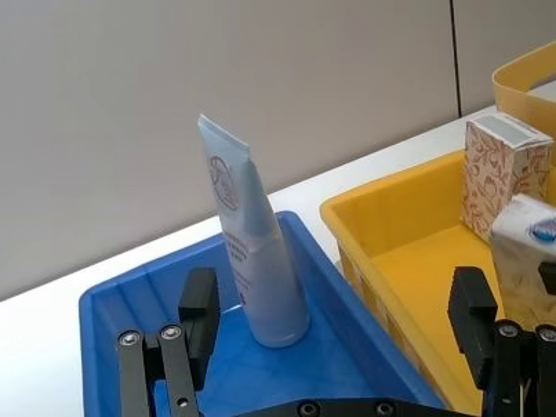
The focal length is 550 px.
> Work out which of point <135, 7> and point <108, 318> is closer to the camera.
Point <108, 318>.
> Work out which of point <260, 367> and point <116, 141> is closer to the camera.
Point <260, 367>.
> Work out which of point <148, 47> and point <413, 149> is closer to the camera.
Point <148, 47>.
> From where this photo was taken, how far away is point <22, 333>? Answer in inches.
21.0 in.
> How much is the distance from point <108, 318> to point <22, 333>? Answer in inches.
6.2 in.
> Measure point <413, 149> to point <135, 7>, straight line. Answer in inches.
13.2 in.
